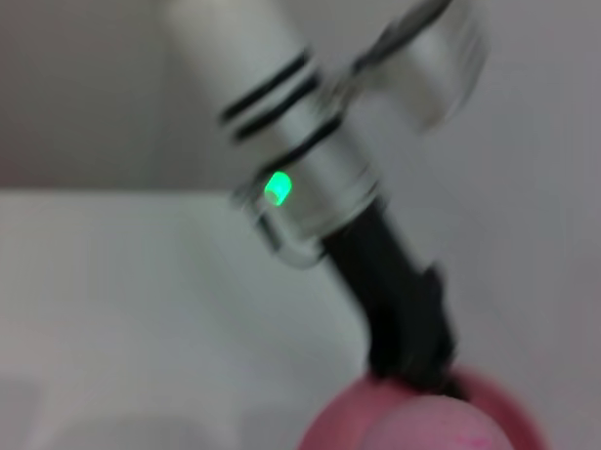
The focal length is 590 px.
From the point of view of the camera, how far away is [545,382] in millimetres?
577

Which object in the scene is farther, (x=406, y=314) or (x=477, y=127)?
(x=477, y=127)

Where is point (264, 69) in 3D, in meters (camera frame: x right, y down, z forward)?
(-0.020, -0.085, 0.326)

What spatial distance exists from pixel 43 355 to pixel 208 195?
0.385 m

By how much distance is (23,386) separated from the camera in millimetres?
534

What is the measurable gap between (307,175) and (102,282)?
0.408m

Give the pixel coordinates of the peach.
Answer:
[431, 433]

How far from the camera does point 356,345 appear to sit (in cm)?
68.7

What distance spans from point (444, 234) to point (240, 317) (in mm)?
246

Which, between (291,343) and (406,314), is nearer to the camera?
(406,314)

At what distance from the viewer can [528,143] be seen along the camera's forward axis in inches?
21.53

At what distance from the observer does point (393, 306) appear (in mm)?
374

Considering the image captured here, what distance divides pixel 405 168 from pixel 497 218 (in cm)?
13.7

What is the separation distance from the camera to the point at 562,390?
566mm

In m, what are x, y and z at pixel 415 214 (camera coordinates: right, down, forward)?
(0.133, -0.012, 0.678)

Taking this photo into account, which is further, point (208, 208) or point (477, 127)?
point (208, 208)

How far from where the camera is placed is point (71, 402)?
1.741 feet

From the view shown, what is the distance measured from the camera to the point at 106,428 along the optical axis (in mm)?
517

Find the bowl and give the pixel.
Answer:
(328, 433)
